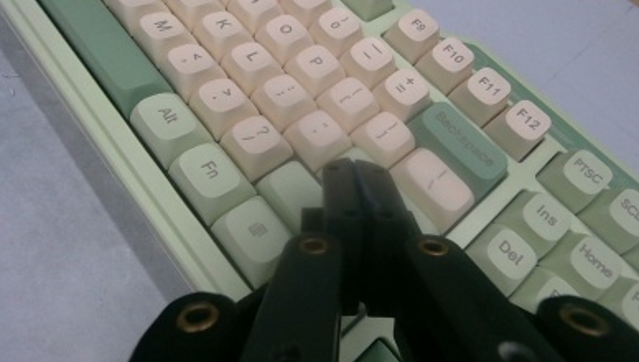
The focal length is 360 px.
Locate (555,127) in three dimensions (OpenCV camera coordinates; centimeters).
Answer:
(9.5, -2.2, 14.3)

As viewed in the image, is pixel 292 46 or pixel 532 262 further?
pixel 292 46

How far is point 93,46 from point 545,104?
0.173 m

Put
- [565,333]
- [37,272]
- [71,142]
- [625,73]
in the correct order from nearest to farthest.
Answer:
[565,333], [37,272], [71,142], [625,73]

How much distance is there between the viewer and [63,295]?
107 millimetres

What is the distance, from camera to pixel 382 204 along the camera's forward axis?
80 millimetres

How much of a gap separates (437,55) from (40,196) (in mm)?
151

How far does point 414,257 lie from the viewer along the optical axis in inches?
2.66

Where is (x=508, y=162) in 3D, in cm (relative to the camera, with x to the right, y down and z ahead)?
(7.0, -0.7, 13.1)

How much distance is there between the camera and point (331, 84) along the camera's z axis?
0.433 feet

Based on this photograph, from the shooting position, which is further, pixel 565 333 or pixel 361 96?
pixel 361 96

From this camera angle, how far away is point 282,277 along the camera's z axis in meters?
0.063

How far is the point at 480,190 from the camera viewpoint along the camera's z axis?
121mm

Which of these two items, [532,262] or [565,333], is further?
[532,262]

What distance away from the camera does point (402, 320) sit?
7.3 cm

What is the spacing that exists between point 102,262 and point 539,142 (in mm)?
162

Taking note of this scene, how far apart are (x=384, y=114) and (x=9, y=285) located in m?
0.129

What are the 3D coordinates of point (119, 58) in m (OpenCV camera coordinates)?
(-0.067, -0.041, 0.119)

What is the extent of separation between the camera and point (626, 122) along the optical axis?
0.685ft

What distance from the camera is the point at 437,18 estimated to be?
0.218 m

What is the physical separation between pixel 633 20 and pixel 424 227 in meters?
0.292

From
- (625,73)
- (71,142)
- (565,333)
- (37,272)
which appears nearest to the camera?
(565,333)
